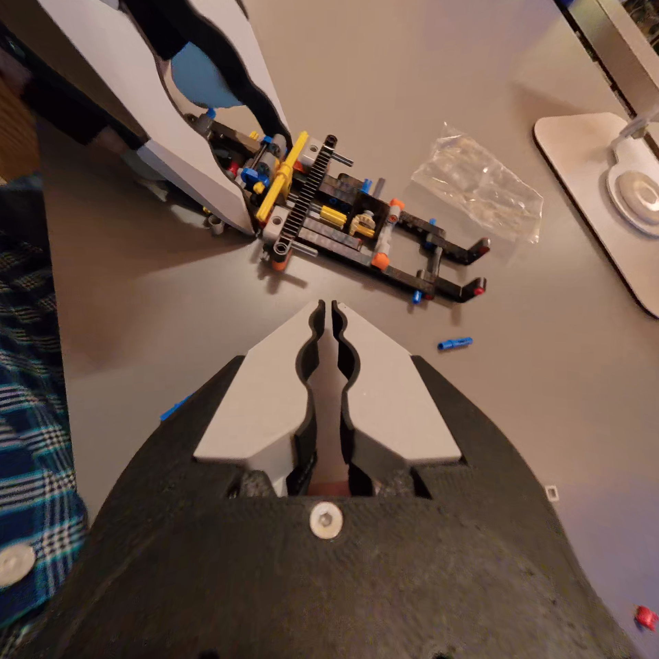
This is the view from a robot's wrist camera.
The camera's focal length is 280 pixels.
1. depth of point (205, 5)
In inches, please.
4.8 inches
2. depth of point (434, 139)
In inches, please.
9.4 inches
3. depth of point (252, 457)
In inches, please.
2.5 inches
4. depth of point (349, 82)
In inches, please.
9.1 inches
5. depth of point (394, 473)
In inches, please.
2.4 inches
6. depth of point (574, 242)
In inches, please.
9.7 inches
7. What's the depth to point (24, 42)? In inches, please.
3.3 inches
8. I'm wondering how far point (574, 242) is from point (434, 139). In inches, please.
6.0 inches
